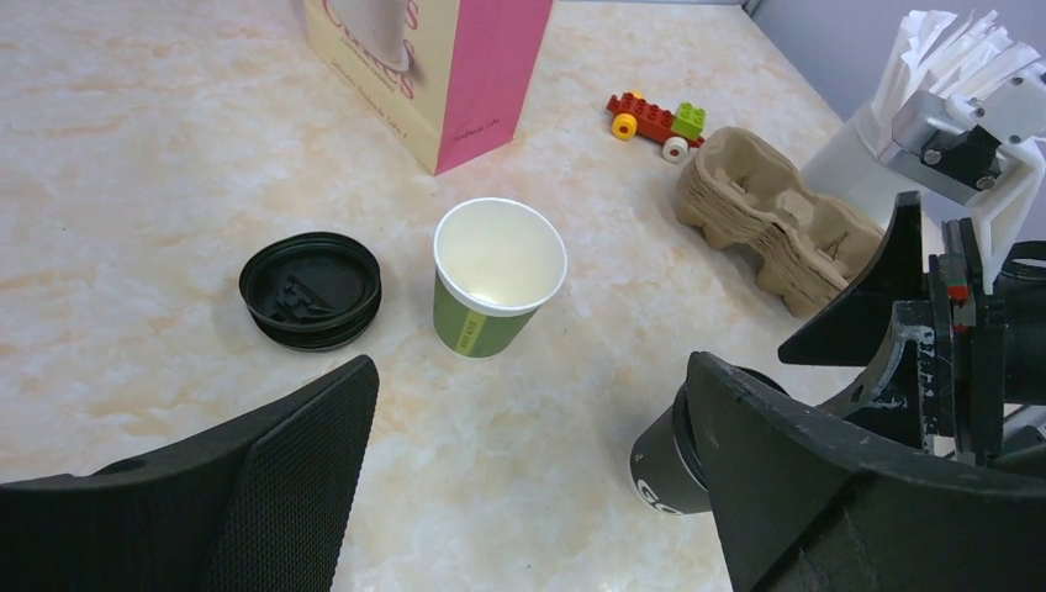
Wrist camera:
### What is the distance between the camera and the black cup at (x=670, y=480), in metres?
Approx. 0.340 metres

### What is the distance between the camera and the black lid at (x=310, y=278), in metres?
Approx. 0.388 metres

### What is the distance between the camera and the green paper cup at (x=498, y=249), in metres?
Approx. 0.390 metres

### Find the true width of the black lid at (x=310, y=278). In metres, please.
Approx. 0.090 metres

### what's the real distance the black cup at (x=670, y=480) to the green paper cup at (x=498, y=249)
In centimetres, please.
Approx. 19.5 centimetres

